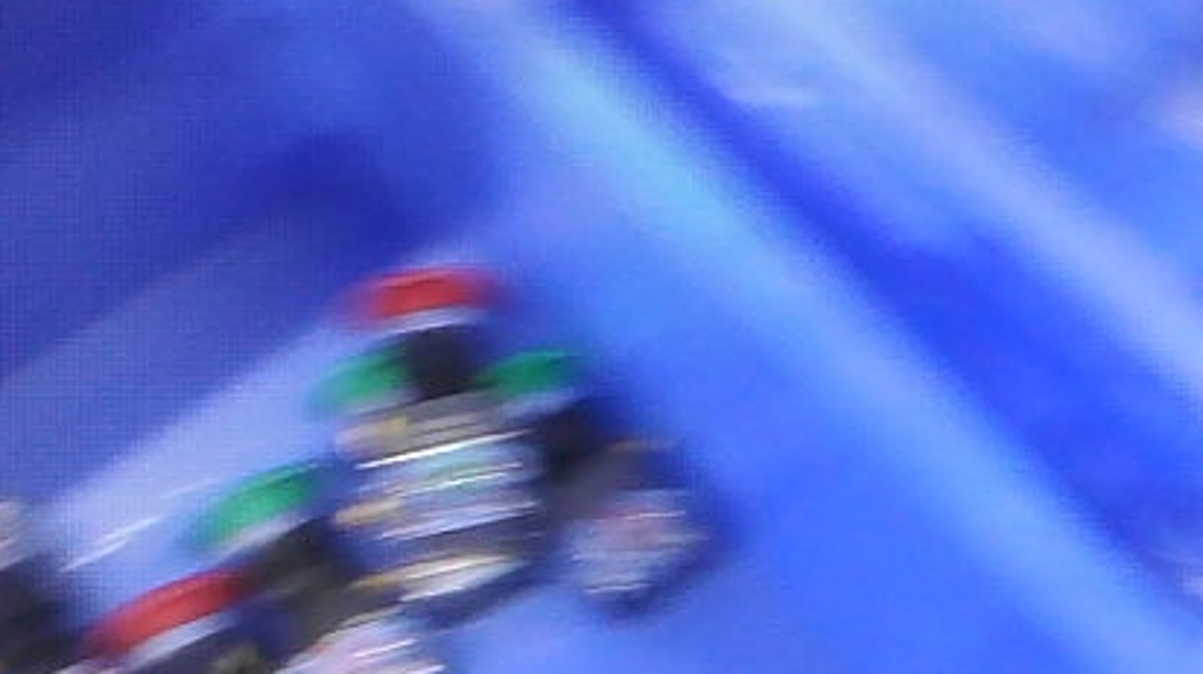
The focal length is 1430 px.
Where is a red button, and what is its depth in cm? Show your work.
Position in the image: (188, 602)
Opposite edges: (95, 642), (240, 578)
Span in pixels = √((240 − 95)² + (642 − 578)²) = 158 px
Physical span ≈ 4.2 cm
Depth = focal length × physical span ÷ span in pixels = 1430 × 4.2 ÷ 158 = 38.0 cm
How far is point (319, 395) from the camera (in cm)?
44.6
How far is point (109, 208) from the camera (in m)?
0.42
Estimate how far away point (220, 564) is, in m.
0.40
